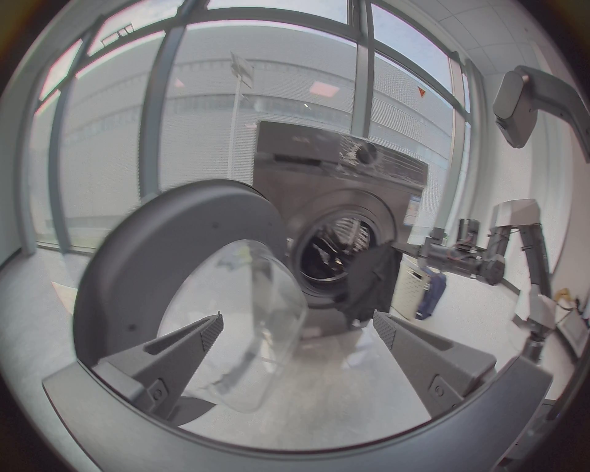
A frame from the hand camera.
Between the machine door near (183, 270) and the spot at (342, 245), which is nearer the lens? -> The machine door near (183, 270).
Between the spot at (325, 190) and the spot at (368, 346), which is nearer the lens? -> The spot at (325, 190).
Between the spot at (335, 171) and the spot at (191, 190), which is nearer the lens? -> The spot at (191, 190).
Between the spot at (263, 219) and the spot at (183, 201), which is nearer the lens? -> The spot at (183, 201).
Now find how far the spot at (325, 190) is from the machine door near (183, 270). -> Approximately 14.5 inches.
